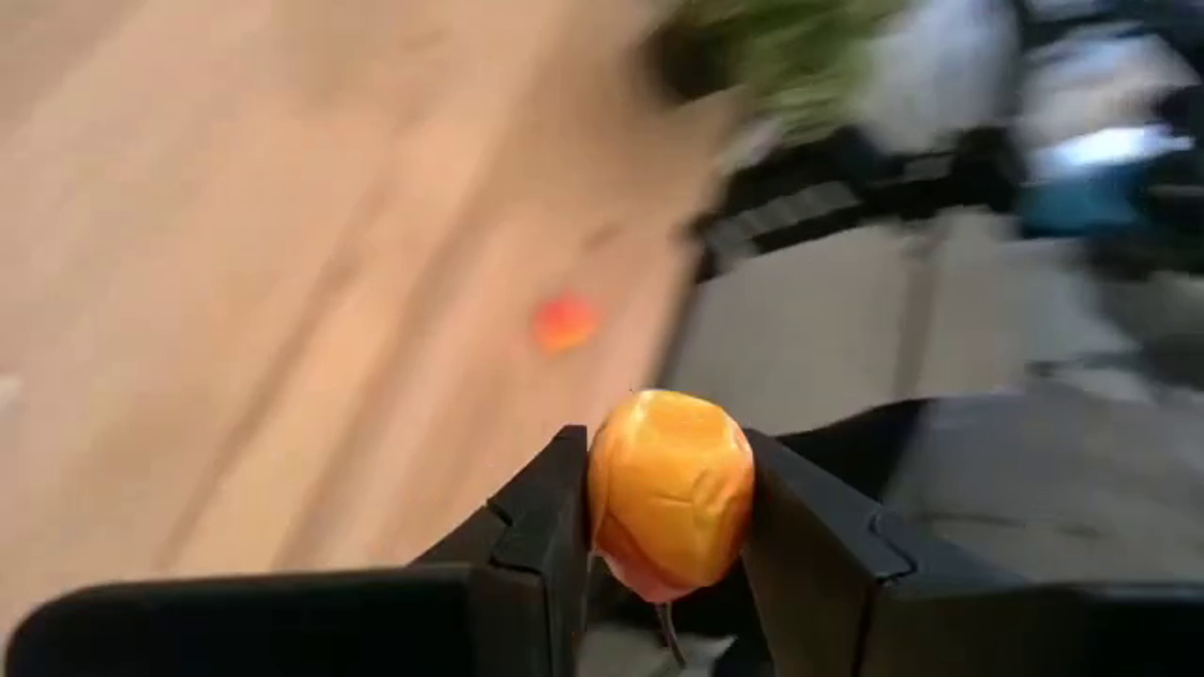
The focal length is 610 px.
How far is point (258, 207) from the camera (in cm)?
32.4
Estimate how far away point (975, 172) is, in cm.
61.9
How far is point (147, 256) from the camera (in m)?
0.293
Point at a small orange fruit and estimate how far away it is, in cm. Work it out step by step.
Pixel: (672, 493)
Edge pixels: (588, 459), (736, 555)
Size in pixels = √((736 - 588)² + (555 - 459)²) = 176 px
Real size ≈ 2.6 cm
Depth = focal length × real size / size in pixels = 610 × 2.6 / 176 = 9.0 cm
